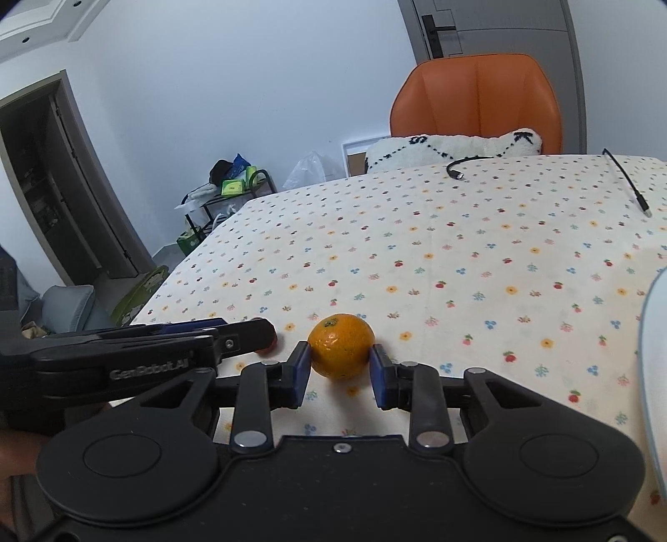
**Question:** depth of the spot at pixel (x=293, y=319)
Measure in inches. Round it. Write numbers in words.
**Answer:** Nine inches

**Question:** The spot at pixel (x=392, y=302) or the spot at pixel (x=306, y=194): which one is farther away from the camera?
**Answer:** The spot at pixel (x=306, y=194)

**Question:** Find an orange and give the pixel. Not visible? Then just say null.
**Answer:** (x=341, y=346)

